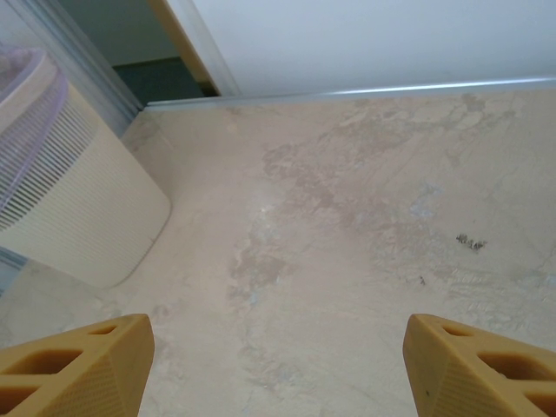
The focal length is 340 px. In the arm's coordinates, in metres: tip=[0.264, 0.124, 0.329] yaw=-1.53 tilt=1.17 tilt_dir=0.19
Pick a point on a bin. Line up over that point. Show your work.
Bin: at (69, 200)
Spot straight below the gripper: below the image
Error right in the image ≈ -0.340 m
Error up in the image ≈ 0.249 m
Image right, in the arm's axes = (cos(yaw), sin(yaw)) = (cos(-1.53), sin(-1.53)) = (0.041, -0.999)
Image up, in the arm's axes = (-sin(yaw), cos(yaw)) = (0.999, 0.041)
Move = error right · image right + error up · image up = -0.340 · (0.041, -0.999) + 0.249 · (0.999, 0.041) = (0.235, 0.350) m
Target = tip + move = (0.264, 0.124) + (0.235, 0.350) = (0.499, 0.474) m
Length of the move = √(0.235² + 0.350²) = 0.422 m
Lined up before the move (within 0.02 m)? 0.422 ≥ 0.02, so no
